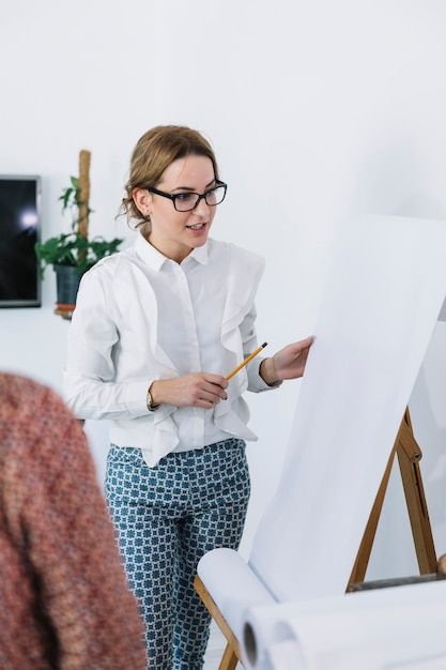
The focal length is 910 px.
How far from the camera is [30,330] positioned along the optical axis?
12.1ft

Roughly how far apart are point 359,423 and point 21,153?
8.54 feet

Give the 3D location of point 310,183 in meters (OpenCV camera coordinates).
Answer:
(0.22, -0.38, 2.26)

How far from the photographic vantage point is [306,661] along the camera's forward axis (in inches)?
29.5

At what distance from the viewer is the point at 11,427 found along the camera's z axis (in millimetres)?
759

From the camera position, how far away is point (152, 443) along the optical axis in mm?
1715

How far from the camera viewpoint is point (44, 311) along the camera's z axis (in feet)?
12.2

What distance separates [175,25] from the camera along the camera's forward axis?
3.36m

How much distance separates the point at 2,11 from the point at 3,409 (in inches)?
121

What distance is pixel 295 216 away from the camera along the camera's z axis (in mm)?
2367

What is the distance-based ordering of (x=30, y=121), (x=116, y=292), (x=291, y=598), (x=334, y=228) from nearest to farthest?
(x=291, y=598), (x=116, y=292), (x=334, y=228), (x=30, y=121)

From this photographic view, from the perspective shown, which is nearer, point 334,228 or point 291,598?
point 291,598

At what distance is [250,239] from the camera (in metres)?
2.72

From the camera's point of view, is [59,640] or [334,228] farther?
[334,228]

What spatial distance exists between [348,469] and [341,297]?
307 mm

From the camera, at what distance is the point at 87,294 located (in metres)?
1.72

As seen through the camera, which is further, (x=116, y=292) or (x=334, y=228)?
(x=334, y=228)

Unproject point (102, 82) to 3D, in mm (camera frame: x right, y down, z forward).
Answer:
(-479, -999, 3594)

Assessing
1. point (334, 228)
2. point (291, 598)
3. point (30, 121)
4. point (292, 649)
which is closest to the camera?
point (292, 649)

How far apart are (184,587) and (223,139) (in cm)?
151

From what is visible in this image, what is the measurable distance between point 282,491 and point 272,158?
4.02ft

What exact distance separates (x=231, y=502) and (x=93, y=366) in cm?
38

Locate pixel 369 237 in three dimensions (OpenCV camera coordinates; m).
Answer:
(0.23, -0.15, 1.42)
